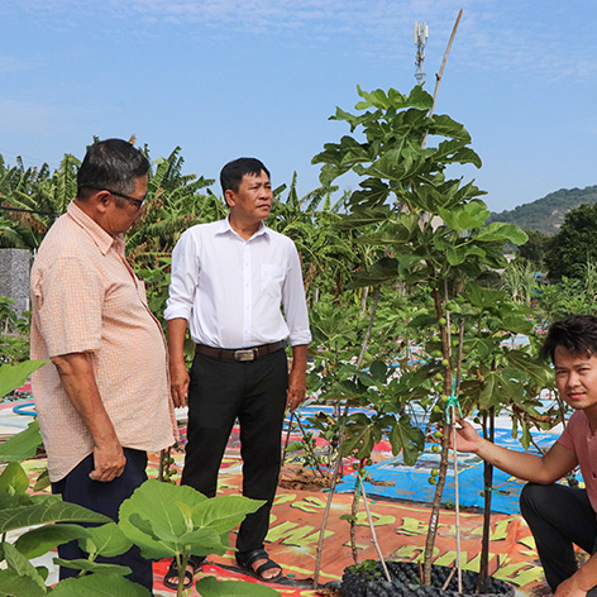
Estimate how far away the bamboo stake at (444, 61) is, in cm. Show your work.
Edge pixels: (461, 9), (428, 116)
Actual size ≈ 38.4 cm
Size in the image = sqrt((461 - 428)^2 + (116 - 9)^2) = 112 px
Focal length ≈ 750 px
Distance from the camera = focal length * actual size / size in the image = 750 * 38.4 / 112 = 257.1 cm
